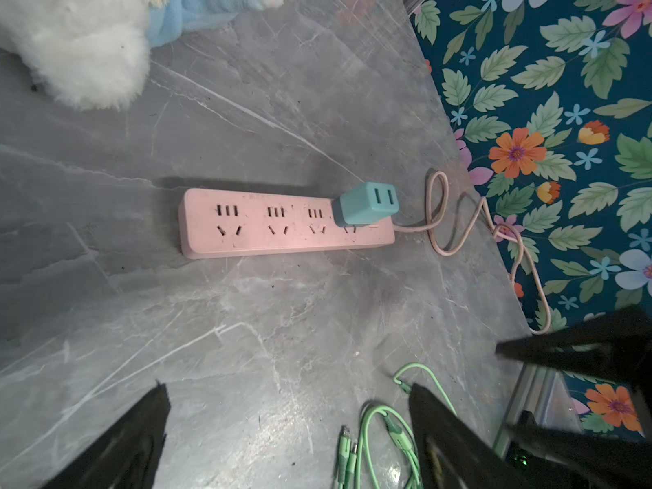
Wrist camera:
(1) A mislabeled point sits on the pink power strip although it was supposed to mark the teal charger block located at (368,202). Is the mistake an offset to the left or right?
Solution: left
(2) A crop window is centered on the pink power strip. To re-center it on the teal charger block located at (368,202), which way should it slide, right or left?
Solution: right
